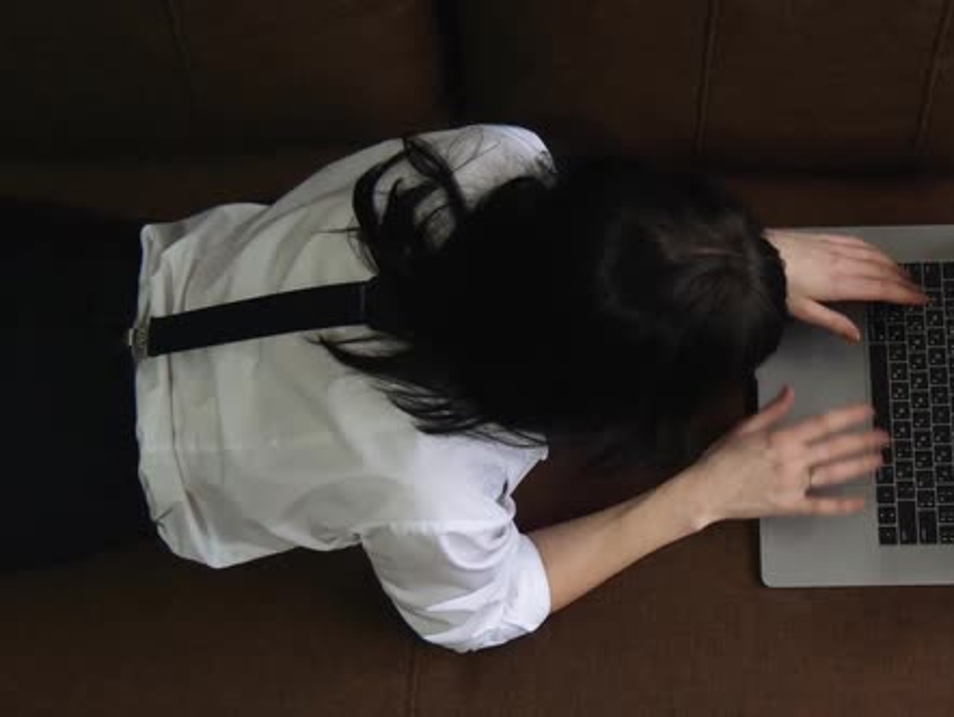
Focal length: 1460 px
Prompt: Looking at this photo, what's the depth of the laptop keyboard at pixel (931, 413)?
Options: 8.0ft | 4.6ft | 2.7ft
Response: 4.6ft

Prompt: What distance is the white shirt at pixel (326, 420) from the camera at?
Options: 2.2ft | 3.7ft | 1.3ft | 6.3ft
Response: 3.7ft

Prompt: Compute the depth of the spot at (629, 536) in camera coordinates.
Options: 3.1ft | 6.3ft | 2.2ft | 4.4ft
Response: 4.4ft

Prompt: Measure the white shirt at pixel (326, 420) to the laptop keyboard at pixel (931, 413), straight line.
Options: 4.2ft | 1.9ft | 0.9ft
Response: 1.9ft

Prompt: How far would I have to move to get from the spot at (629, 536) to the spot at (881, 348) in a straight line?
Options: 1.0ft | 1.9ft
Response: 1.0ft

Prompt: Distance from camera to the spot at (575, 206): does it exceed 5ft?
Options: Yes | No
Response: No

